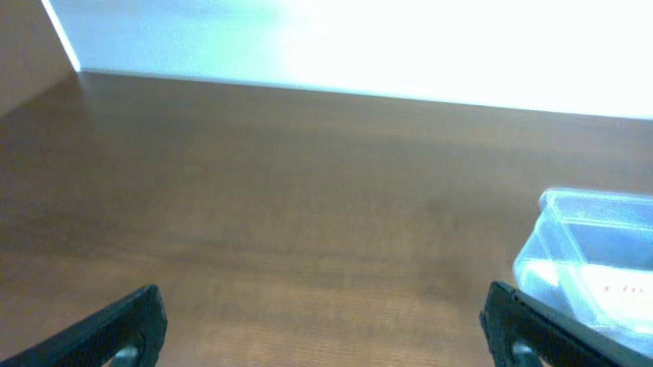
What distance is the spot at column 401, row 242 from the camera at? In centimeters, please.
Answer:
37.3 cm.
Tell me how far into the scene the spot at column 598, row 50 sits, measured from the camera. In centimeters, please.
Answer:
55.2 cm.
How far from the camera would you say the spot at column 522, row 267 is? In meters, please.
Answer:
0.352 m.
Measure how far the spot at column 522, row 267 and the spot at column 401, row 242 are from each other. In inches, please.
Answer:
5.1 in.
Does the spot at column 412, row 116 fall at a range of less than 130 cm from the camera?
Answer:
Yes.
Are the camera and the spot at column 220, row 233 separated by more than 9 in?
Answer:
Yes.
